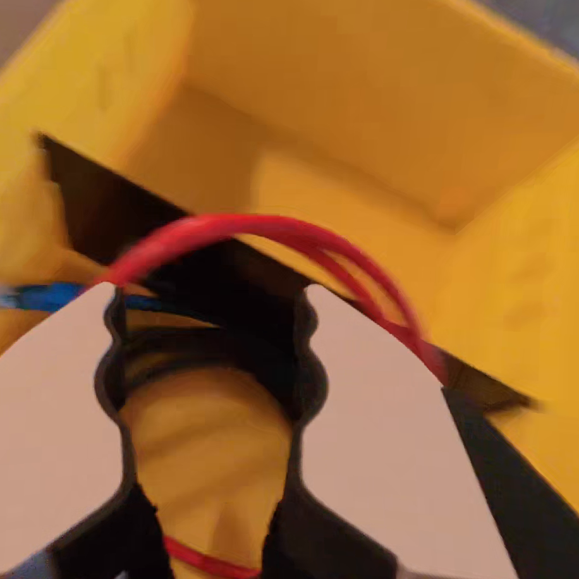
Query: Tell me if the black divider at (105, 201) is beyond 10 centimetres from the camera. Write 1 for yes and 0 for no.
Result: 1
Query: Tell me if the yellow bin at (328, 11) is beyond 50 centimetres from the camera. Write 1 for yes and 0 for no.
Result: 0
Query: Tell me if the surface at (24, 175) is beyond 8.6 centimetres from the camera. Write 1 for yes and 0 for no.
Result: 1
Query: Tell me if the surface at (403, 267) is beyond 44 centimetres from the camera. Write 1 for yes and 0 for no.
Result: 0
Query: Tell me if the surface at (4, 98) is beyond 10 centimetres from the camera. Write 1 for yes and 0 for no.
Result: 1
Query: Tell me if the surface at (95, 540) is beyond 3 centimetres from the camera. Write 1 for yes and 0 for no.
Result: 1
